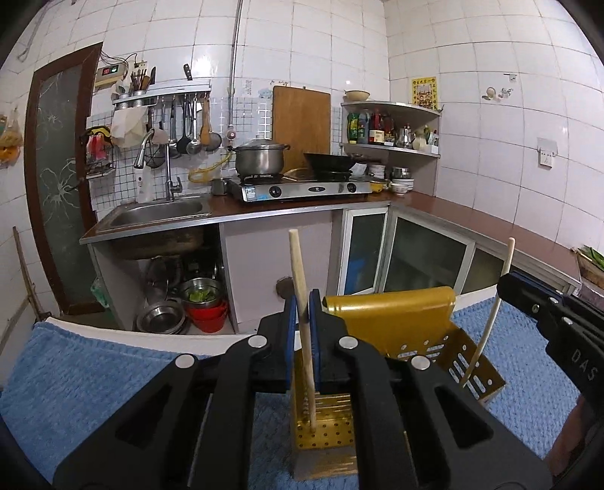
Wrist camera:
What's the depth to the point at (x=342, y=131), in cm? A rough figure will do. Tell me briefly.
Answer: In this image, the depth of the point at (x=342, y=131) is roughly 159 centimeters.
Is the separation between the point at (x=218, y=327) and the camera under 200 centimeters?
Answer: Yes
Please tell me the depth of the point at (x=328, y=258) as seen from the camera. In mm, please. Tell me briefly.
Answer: The z-distance from the camera to the point at (x=328, y=258) is 1264 millimeters.
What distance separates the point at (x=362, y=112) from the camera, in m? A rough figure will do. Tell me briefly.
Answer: The point at (x=362, y=112) is at a depth of 1.47 meters.
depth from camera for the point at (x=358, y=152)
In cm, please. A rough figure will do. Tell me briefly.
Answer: The distance between the lens and the point at (x=358, y=152) is 166 centimeters.
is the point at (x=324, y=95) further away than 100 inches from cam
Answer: No
